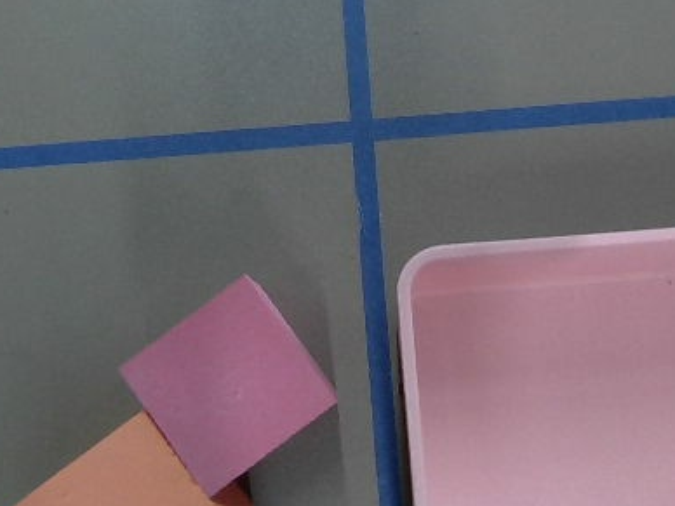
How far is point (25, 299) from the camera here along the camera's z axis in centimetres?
35.8

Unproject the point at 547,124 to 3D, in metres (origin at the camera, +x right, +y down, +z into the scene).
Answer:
(0.095, -0.059, 0.371)

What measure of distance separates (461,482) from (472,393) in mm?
39

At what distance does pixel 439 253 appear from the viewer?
314 mm

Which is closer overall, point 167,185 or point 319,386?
point 319,386

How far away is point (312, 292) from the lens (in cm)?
36.1

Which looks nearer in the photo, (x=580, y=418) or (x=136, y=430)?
(x=136, y=430)

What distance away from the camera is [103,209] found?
14.29 inches

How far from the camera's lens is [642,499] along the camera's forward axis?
0.354m

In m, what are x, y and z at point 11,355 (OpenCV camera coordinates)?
(-0.147, 0.046, 0.356)

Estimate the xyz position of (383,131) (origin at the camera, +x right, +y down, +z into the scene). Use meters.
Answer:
(0.021, -0.056, 0.369)

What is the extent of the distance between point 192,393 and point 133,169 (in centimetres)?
12.6

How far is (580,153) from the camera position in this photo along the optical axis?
1.213ft

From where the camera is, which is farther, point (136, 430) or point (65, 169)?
point (65, 169)

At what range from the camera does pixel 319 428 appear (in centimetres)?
35.6

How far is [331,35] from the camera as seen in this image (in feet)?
1.222

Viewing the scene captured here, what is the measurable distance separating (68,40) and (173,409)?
0.188 meters

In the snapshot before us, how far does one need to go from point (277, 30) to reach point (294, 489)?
0.685 feet

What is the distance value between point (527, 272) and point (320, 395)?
11.4 centimetres

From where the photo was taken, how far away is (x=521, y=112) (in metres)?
0.371

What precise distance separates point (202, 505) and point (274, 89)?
0.614 ft
